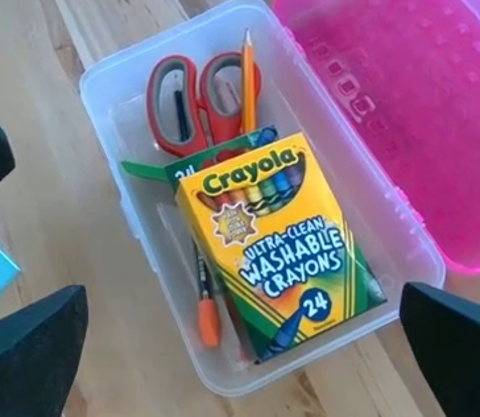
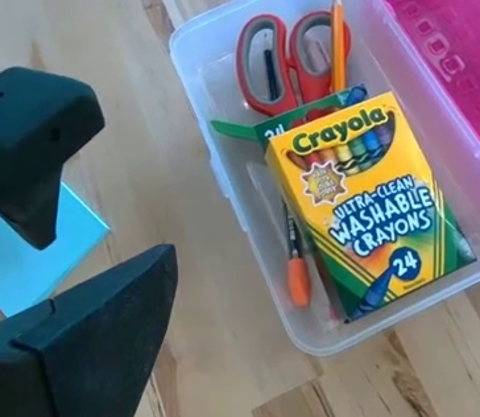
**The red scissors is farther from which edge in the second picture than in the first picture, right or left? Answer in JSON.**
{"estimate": "left"}

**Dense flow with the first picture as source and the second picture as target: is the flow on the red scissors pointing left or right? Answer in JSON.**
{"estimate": "right"}

